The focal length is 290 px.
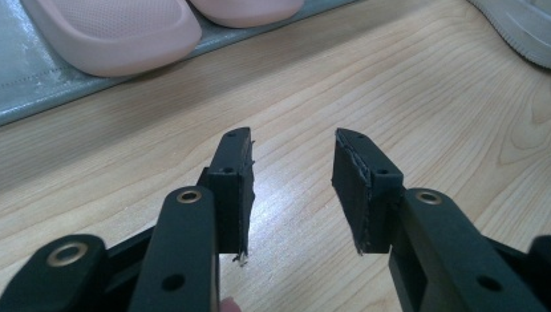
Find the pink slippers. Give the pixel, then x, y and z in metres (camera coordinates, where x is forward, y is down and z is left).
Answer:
(120, 28), at (0.163, -0.073, 0.089)

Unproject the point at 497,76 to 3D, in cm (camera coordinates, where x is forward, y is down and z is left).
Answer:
(26.9, -7.5, -20.8)

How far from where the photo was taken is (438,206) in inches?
2.79

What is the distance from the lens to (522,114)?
0.242 m

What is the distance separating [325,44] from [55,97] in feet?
0.670

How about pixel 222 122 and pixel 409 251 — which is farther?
pixel 222 122

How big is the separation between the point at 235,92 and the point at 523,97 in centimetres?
25.5

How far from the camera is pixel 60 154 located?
6.18 inches

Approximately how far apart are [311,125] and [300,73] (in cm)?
5.2

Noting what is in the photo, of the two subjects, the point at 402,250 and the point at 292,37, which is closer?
the point at 402,250

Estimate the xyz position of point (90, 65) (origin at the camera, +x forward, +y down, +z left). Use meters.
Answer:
(0.165, -0.052, 0.107)

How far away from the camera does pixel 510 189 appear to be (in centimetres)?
19.3

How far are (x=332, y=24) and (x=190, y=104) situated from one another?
164 mm

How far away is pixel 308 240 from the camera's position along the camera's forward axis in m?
0.152

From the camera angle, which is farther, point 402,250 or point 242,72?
point 242,72

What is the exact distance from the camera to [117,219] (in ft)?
0.468

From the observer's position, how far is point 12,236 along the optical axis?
0.131 m

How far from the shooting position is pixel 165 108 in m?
0.186
